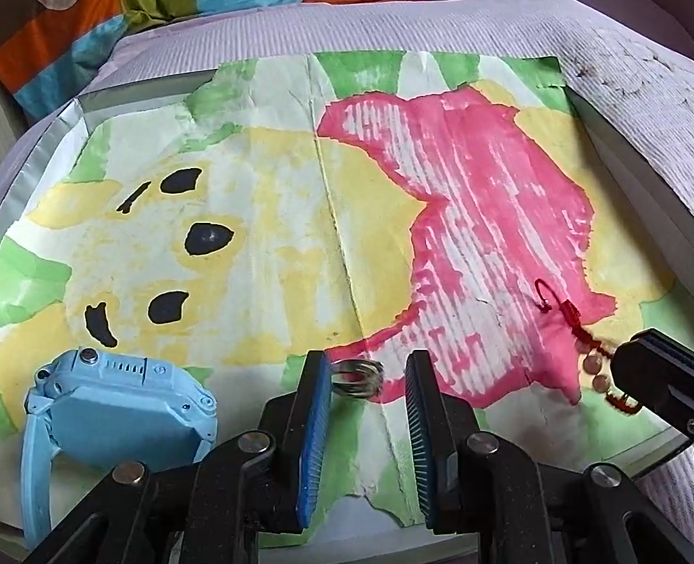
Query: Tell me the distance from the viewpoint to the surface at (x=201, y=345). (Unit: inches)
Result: around 5.9 in
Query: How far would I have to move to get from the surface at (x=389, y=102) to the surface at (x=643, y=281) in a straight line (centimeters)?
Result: around 18.2 cm
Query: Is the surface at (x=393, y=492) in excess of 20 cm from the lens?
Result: no
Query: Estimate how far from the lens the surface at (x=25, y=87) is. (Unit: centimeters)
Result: around 80.4 cm
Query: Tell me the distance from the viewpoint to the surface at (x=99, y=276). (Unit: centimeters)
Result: around 16.6 cm
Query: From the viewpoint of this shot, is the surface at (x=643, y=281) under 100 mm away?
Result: no
